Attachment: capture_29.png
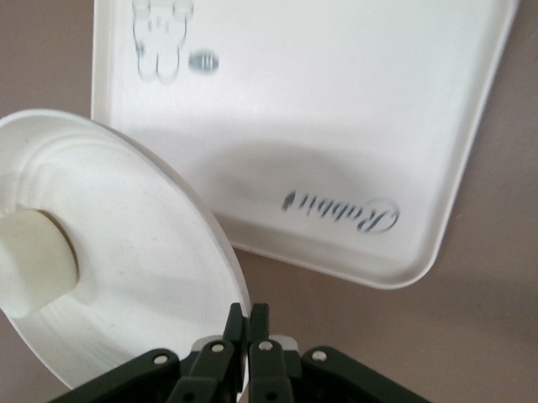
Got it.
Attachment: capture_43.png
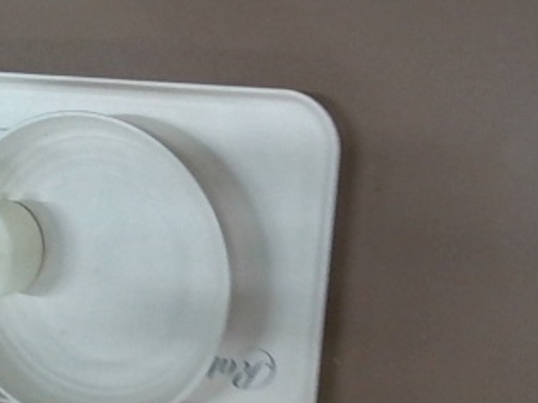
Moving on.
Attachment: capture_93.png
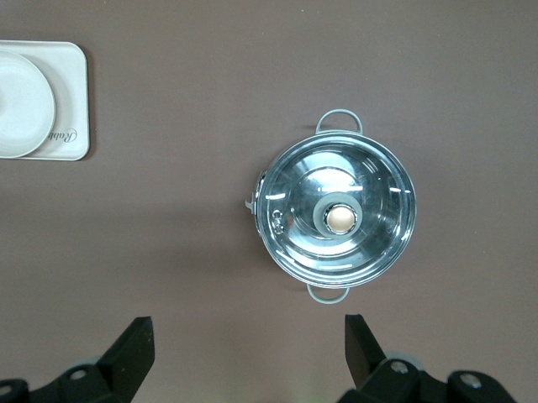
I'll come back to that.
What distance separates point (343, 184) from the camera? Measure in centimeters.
~57.1 centimetres.
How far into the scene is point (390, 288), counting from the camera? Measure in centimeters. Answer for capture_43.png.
~38.4 centimetres.
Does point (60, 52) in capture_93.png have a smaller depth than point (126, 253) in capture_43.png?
No.
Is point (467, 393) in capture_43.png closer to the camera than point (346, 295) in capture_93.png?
Yes.
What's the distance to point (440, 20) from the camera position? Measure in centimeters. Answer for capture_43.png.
~36.7 centimetres.
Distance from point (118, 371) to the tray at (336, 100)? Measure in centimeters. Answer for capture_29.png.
~20.6 centimetres.
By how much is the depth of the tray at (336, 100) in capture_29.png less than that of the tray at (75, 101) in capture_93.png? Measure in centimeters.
38.9 centimetres.
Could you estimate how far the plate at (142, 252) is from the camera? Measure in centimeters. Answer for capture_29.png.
~18.1 centimetres.
